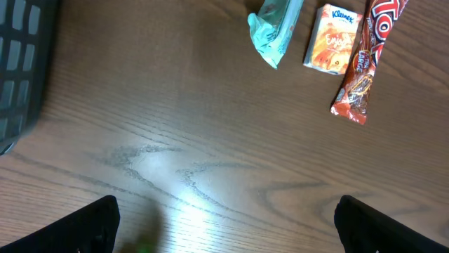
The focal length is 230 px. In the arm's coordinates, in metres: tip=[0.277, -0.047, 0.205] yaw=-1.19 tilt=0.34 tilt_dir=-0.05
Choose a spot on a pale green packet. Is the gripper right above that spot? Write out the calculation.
Pale green packet: at (271, 24)
Spot straight below the gripper: (202, 128)
Error right in the image ≈ 0.080 m
Error up in the image ≈ 0.129 m
Image right, in the arm's axes = (cos(yaw), sin(yaw)) = (cos(-1.19), sin(-1.19)) = (0.372, -0.928)
Image up, in the arm's axes = (-sin(yaw), cos(yaw)) = (0.928, 0.372)
Move = error right × image right + error up × image up = 0.080 × (0.372, -0.928) + 0.129 × (0.928, 0.372) = (0.149, -0.026) m
Goal = tip + move = (0.277, -0.047) + (0.149, -0.026) = (0.426, -0.073) m
Length of the move = √(0.149² + (-0.026)²) = 0.151 m
Lined up (within 0.02 m)? 0.151 ≥ 0.02, so no
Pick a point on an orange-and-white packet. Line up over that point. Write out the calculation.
Orange-and-white packet: at (330, 51)
Spot straight below the gripper: (202, 128)
Error right in the image ≈ 0.156 m
Error up in the image ≈ 0.101 m
Image right, in the arm's axes = (cos(yaw), sin(yaw)) = (cos(-1.19), sin(-1.19)) = (0.372, -0.928)
Image up, in the arm's axes = (-sin(yaw), cos(yaw)) = (0.928, 0.372)
Move = error right × image right + error up × image up = 0.156 × (0.372, -0.928) + 0.101 × (0.928, 0.372) = (0.152, -0.107) m
Goal = tip + move = (0.277, -0.047) + (0.152, -0.107) = (0.429, -0.154) m
Length of the move = √(0.152² + (-0.107)²) = 0.186 m
Lined up before the move (within 0.02 m)? 0.186 ≥ 0.02, so no
